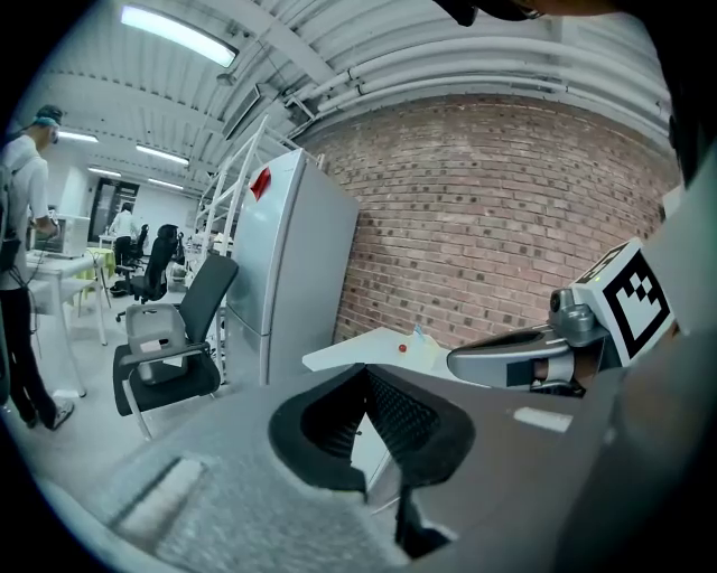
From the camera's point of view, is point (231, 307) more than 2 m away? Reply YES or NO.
NO.
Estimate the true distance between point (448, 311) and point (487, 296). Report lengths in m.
My estimate is 0.212 m.
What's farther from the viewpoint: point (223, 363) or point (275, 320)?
Point (223, 363), it's more distant.
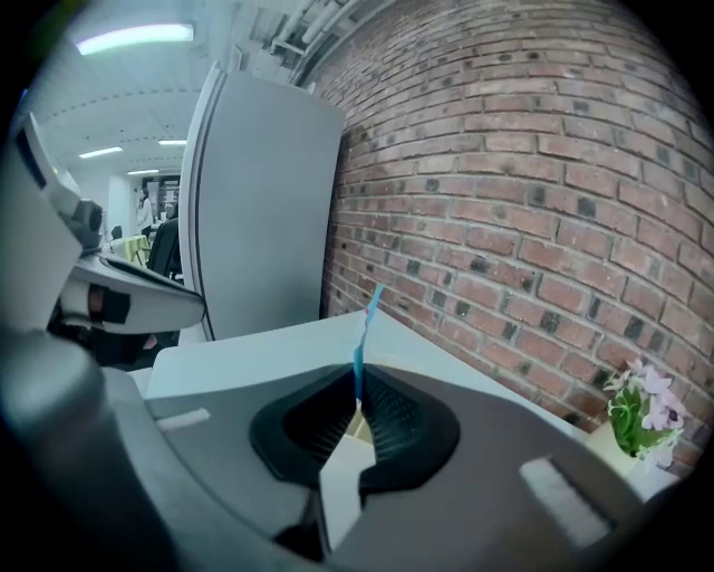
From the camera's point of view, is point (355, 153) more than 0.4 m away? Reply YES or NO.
YES.
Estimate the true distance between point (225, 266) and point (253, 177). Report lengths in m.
My estimate is 0.308 m.
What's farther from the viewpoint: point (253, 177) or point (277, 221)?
Point (277, 221), it's more distant.
